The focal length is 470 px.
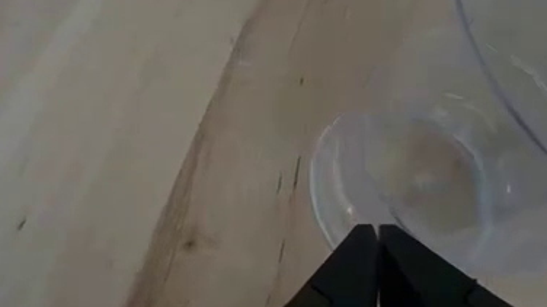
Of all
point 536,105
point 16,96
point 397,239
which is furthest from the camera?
point 536,105

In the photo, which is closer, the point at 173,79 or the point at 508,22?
the point at 173,79

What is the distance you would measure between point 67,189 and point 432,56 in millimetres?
127

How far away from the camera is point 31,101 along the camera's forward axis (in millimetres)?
136

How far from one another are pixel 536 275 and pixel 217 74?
0.121 metres

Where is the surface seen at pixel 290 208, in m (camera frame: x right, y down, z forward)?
(0.005, 0.016, 0.138)

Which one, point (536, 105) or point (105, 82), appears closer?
point (105, 82)

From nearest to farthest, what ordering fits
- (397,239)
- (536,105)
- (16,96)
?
(397,239) → (16,96) → (536,105)

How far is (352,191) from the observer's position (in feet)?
0.457

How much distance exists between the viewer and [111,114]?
13.9cm

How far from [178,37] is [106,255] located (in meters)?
0.070

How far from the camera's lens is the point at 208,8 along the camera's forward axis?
16.2 cm

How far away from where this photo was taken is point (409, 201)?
5.52 inches

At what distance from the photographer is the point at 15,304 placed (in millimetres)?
115

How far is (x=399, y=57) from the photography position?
0.549 ft

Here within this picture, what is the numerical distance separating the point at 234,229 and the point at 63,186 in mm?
45

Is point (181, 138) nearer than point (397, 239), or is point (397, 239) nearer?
point (397, 239)

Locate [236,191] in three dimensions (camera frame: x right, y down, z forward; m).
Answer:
(-0.010, 0.011, 0.138)

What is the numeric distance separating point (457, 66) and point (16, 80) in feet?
0.462

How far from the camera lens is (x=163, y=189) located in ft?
0.438

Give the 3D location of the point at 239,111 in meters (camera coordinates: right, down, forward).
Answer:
(-0.010, -0.013, 0.148)

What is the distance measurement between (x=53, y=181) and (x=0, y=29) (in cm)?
4.7

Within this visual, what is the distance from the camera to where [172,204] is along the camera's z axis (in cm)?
13.2
